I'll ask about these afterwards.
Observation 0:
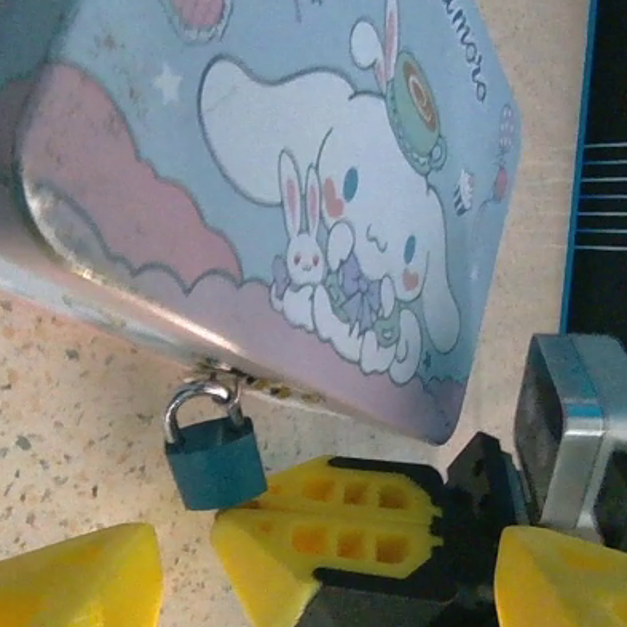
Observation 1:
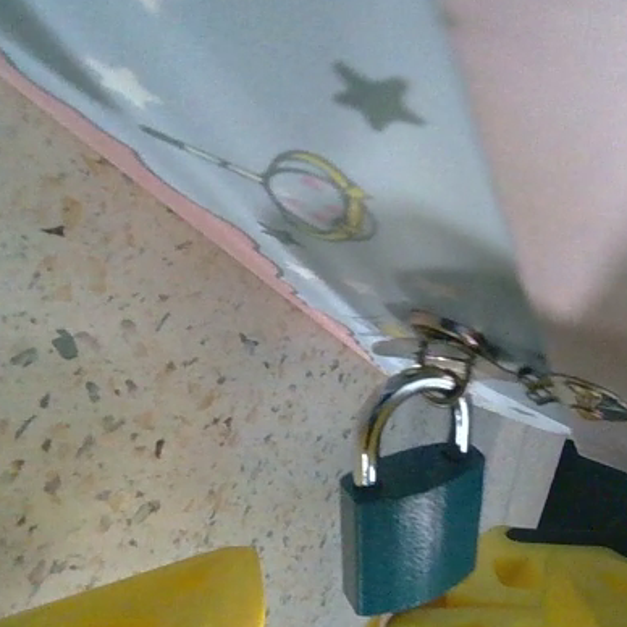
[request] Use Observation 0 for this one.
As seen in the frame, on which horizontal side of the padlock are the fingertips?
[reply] right
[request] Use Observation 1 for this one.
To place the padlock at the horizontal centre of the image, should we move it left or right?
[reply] left
